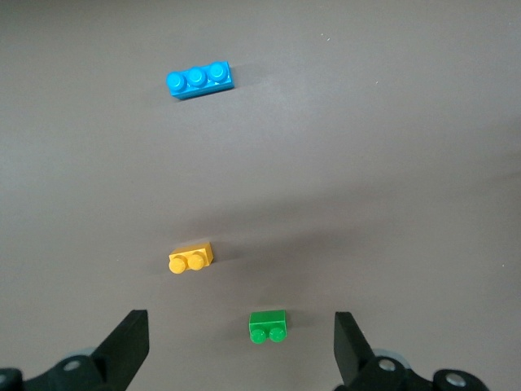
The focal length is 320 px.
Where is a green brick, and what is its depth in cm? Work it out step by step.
Pixel: (269, 327)
Edge pixels: (248, 328), (286, 325)
Size in the image = √((286 - 248)² + (328 - 325)²) = 38 px
Physical size ≈ 6.5 cm
Distance from the camera = focal length · physical size / size in the image = 320 · 6.5 / 38 = 54.7 cm
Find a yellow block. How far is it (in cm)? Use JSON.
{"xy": [192, 259], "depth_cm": 50.0}
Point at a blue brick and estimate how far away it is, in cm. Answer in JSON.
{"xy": [200, 80], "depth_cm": 45.8}
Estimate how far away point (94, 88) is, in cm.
51.4
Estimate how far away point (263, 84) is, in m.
0.506
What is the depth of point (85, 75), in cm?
51.1
